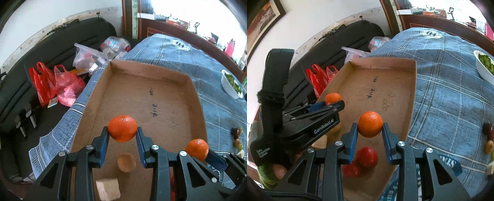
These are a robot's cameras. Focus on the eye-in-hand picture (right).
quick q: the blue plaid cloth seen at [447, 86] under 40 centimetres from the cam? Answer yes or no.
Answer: Yes
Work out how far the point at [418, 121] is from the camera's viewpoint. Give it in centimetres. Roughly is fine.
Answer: 15 centimetres
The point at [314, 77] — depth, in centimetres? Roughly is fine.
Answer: 79 centimetres
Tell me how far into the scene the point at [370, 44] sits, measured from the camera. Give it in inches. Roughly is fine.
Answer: 32 inches
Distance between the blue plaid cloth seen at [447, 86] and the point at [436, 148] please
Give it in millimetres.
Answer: 140 millimetres
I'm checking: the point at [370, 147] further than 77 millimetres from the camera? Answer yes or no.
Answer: Yes
